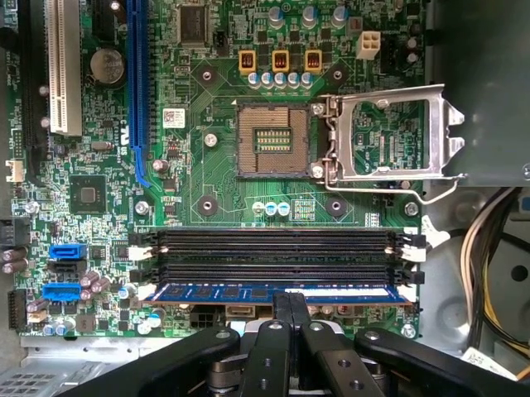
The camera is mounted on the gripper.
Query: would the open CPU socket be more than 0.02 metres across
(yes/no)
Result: yes
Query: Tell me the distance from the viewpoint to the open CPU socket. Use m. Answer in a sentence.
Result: Judging by eye, the open CPU socket is 0.189 metres from the camera.
